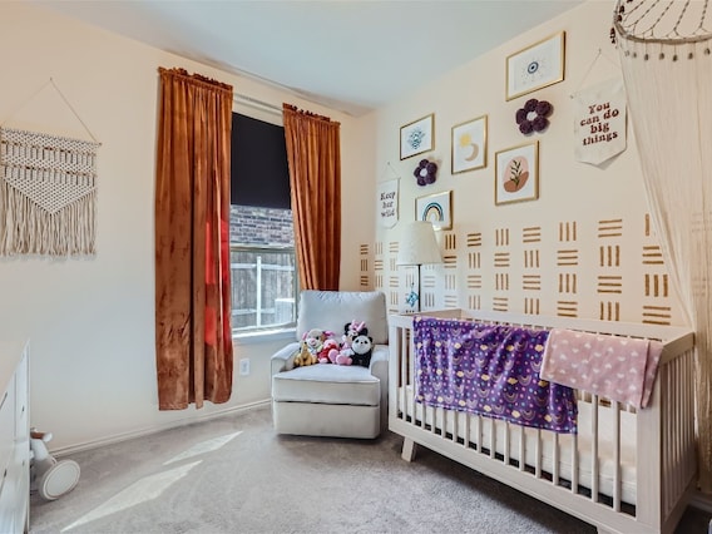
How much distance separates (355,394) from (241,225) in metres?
1.54

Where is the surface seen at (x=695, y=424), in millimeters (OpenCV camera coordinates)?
(1363, 632, 1530)

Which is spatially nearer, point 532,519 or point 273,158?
point 532,519

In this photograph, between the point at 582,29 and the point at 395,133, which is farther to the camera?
the point at 395,133

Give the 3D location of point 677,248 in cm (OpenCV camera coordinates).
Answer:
(127, -7, 150)

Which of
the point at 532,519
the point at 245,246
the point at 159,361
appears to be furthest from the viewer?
the point at 245,246

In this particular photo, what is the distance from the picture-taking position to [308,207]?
10.1 feet

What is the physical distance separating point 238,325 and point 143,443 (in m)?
0.95

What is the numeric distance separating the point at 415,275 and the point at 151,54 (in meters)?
2.30

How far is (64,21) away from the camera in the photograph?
215 cm

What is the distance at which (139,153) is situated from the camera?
7.90 feet

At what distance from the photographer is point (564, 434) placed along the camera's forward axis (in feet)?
4.80

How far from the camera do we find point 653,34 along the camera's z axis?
1.71 meters

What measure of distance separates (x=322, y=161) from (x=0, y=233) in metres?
2.10

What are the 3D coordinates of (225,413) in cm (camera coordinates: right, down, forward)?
(-93, 104, 275)

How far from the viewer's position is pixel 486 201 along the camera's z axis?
2.49 m

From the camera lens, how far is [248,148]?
2.90 meters

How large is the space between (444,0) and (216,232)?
1915mm

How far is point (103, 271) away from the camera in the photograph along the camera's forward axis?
7.51 ft

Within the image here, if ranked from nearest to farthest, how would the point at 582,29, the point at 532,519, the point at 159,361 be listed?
the point at 532,519 → the point at 582,29 → the point at 159,361

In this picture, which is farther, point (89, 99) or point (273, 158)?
point (273, 158)

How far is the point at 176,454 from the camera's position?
2160 mm

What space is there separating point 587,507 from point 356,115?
3146 millimetres
